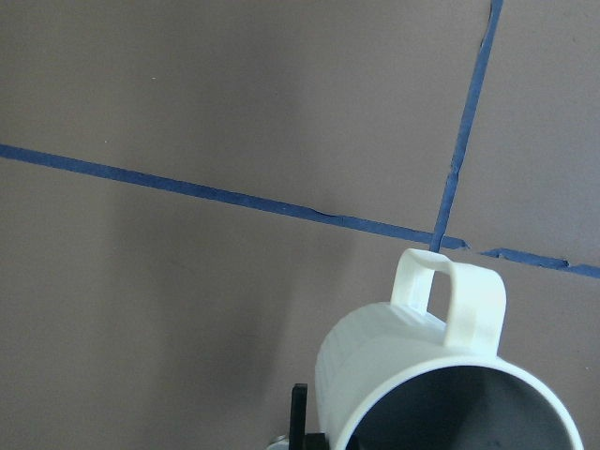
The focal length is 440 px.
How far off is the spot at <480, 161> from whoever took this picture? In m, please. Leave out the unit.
0.367
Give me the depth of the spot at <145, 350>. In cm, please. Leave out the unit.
37.0
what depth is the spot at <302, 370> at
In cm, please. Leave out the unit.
38.4
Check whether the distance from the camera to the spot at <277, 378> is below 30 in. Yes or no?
Yes.
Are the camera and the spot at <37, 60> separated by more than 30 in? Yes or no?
No.
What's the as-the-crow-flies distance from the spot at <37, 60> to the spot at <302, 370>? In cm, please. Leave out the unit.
32.6
